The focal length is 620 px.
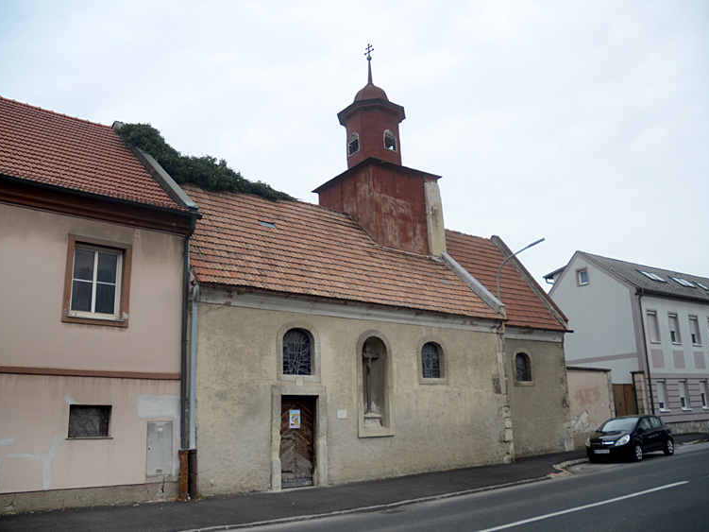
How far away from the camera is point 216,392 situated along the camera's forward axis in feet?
43.5

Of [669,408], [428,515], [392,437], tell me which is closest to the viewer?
[428,515]

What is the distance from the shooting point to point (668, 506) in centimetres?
984

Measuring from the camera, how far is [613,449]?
17.6m

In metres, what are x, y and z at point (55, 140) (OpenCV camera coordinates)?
(-6.91, -2.90, 14.36)

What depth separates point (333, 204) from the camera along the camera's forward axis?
23.2 meters

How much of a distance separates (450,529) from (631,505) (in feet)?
11.0

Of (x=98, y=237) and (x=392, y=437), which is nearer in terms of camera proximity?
(x=98, y=237)

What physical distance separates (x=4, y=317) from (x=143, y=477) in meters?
3.92

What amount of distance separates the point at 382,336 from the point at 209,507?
690 centimetres

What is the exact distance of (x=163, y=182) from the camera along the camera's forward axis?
1437cm

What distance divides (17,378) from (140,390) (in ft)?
7.22

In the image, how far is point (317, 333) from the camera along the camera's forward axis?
1537 cm

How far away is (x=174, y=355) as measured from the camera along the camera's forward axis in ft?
42.2

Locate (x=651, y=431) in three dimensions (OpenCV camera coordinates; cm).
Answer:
(900, 500, 1867)

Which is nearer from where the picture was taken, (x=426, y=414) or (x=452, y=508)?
(x=452, y=508)

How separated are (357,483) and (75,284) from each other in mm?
7968

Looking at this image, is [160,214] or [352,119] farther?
[352,119]

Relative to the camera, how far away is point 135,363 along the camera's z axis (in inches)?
484

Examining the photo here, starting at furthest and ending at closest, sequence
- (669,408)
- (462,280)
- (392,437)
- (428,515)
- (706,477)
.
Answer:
(669,408) → (462,280) → (392,437) → (706,477) → (428,515)

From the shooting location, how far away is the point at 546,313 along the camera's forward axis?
23.3 metres

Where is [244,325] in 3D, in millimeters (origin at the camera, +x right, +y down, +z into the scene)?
(-2501, 1347, 14061)

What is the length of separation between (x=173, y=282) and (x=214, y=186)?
5.23 metres
